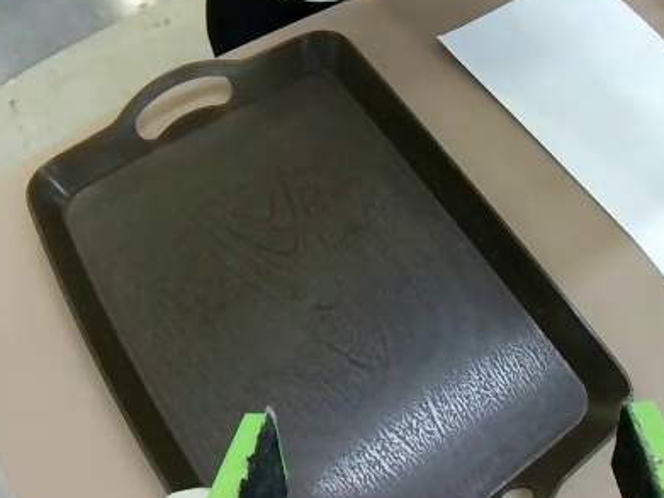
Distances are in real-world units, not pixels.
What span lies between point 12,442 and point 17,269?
0.131 meters

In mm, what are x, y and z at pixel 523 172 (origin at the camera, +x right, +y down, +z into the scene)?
(154, -62, 477)

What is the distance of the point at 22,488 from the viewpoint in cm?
37.3

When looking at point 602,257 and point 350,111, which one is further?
point 350,111

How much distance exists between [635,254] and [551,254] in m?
0.076

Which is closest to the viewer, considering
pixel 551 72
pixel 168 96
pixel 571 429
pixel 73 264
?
pixel 571 429

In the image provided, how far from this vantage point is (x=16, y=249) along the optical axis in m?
0.443

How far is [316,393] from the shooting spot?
1.310 ft

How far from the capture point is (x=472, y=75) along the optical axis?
0.515 metres

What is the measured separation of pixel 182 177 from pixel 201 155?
0.076 ft

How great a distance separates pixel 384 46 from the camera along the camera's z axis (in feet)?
1.720

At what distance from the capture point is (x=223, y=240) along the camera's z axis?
1.451ft

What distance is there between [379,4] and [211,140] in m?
0.212

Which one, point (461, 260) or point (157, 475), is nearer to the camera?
point (157, 475)

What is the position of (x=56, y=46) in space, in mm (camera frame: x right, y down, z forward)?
(-845, -592, 1663)

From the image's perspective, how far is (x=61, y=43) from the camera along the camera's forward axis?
166.6cm

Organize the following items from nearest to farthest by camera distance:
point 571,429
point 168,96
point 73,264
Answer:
1. point 571,429
2. point 73,264
3. point 168,96

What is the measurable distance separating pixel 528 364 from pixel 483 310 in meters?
0.051

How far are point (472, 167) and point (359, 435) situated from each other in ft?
0.747

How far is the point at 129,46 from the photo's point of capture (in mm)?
1666

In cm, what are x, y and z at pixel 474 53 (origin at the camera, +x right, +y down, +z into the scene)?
(12.6, -17.7, 52.5)

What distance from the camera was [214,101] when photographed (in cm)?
48.7

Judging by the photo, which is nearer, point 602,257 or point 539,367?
point 539,367
